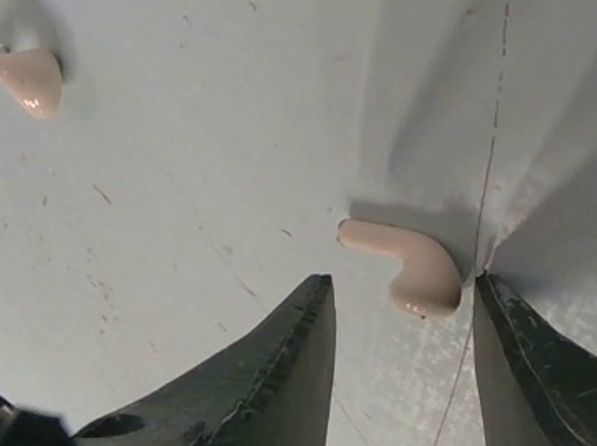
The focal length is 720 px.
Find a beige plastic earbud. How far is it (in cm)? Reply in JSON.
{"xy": [428, 278], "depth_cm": 15.2}
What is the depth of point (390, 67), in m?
0.132
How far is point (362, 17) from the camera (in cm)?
12.9
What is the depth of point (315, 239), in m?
0.173
